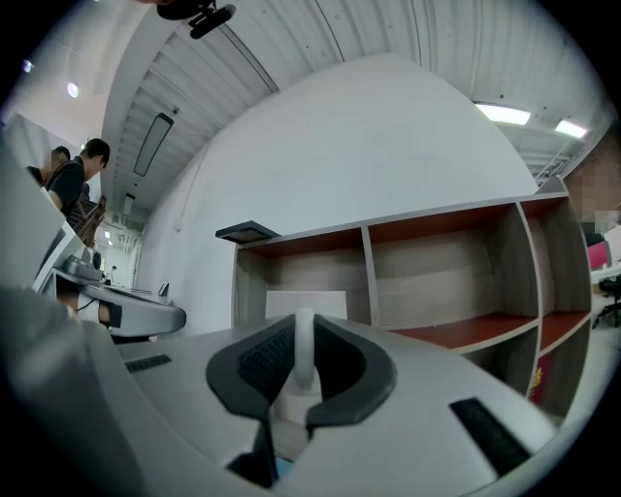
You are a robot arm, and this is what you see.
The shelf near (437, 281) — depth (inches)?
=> 10.0
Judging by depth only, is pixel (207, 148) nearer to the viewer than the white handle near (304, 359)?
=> no
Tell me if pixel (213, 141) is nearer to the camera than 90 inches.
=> yes
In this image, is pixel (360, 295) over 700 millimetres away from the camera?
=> no
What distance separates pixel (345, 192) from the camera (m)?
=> 0.411
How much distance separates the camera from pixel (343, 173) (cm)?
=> 43.1
